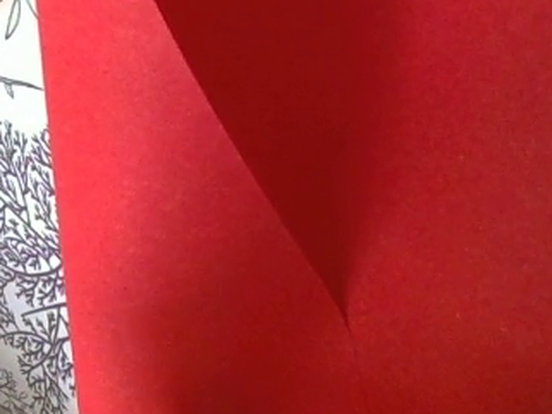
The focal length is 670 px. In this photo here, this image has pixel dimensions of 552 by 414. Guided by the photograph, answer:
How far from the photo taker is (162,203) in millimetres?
80

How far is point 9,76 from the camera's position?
10.2cm

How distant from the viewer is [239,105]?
71mm

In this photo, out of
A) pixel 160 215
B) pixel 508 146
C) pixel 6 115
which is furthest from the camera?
pixel 6 115

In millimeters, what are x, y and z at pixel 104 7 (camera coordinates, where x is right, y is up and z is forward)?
(-20, 23, 77)

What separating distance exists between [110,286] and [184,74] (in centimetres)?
3.3

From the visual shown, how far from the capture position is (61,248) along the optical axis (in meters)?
0.104

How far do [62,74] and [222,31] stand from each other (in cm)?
2.7

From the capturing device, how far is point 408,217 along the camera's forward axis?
0.209 ft

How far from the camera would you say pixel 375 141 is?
0.064m

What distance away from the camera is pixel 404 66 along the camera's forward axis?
6.0 cm

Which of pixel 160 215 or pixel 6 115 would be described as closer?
pixel 160 215

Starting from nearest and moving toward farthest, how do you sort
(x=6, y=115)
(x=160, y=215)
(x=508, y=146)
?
1. (x=508, y=146)
2. (x=160, y=215)
3. (x=6, y=115)

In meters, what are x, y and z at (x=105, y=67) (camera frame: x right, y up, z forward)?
(-0.020, 0.017, 0.079)

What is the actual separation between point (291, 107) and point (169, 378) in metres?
0.042

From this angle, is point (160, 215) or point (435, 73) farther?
point (160, 215)

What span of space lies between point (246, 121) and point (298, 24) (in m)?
0.012

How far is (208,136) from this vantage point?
0.244 feet

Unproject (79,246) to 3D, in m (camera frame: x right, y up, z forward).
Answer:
(-0.028, -0.006, 0.095)

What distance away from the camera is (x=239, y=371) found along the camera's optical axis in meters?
0.082

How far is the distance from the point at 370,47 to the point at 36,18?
0.181ft
